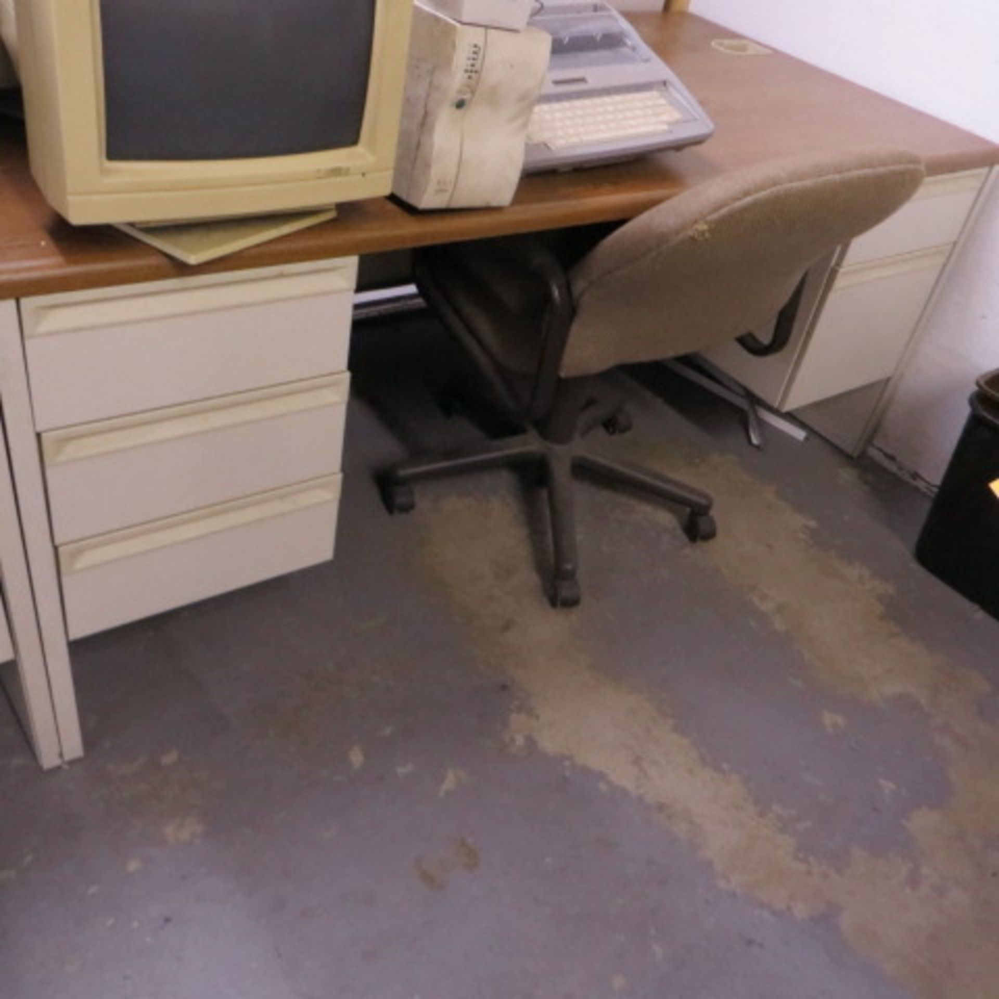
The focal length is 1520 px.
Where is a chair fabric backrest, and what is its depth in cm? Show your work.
Location: (725, 254)
Opposite edges: (566, 344), (914, 155)
Span in pixels = sqrt((914 - 566)**2 + (344 - 155)**2) = 396 px
Physical span ~ 52.2 cm
Distance = focal length * physical span / span in pixels = 1520 * 52.2 / 396 = 200.4 cm
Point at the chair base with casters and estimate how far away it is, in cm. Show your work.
Location: (555, 474)
Opposite edges: (391, 469), (708, 496)
Span in pixels = sqrt((708 - 391)**2 + (496 - 469)**2) = 318 px
Physical span ~ 53.2 cm
Distance = focal length * physical span / span in pixels = 1520 * 53.2 / 318 = 254.3 cm
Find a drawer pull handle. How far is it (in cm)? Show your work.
Location: (181, 299)
Opposite edges: (25, 318), (355, 276)
Span in pixels = sqrt((355 - 25)**2 + (318 - 276)**2) = 333 px
Physical span ~ 38.0 cm
Distance = focal length * physical span / span in pixels = 1520 * 38.0 / 333 = 173.5 cm
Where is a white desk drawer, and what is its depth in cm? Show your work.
Location: (183, 338)
Opposite edges: (30, 369), (350, 309)
Span in pixels = sqrt((350 - 30)**2 + (369 - 309)**2) = 326 px
Physical span ~ 38.2 cm
Distance = focal length * physical span / span in pixels = 1520 * 38.2 / 326 = 178.1 cm
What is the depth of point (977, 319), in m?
2.67
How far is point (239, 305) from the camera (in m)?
1.79
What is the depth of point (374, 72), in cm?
170.3
